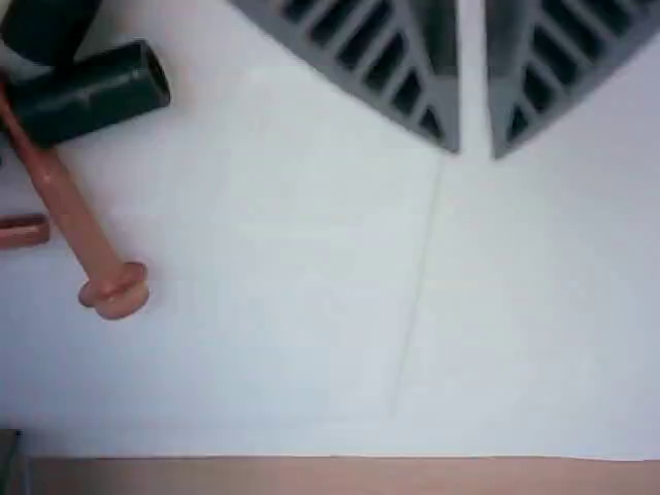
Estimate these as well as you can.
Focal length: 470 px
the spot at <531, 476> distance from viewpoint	0.211 meters
